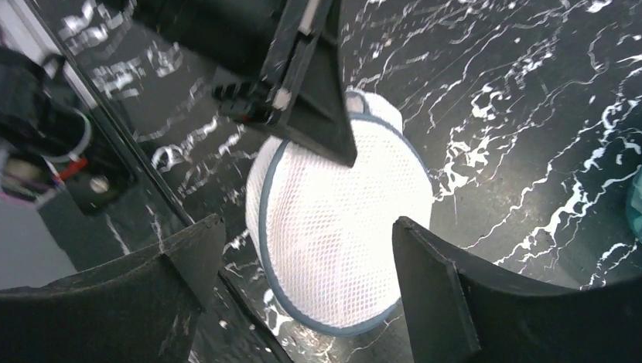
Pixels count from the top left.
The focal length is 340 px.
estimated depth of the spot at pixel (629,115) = 34.4 centimeters
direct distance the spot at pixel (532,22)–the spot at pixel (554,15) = 2.8 centimeters
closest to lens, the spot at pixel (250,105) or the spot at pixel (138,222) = The spot at pixel (250,105)
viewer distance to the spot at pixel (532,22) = 38.5 centimeters
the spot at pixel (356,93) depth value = 30.4 centimeters
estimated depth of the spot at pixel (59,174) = 39.2 centimeters
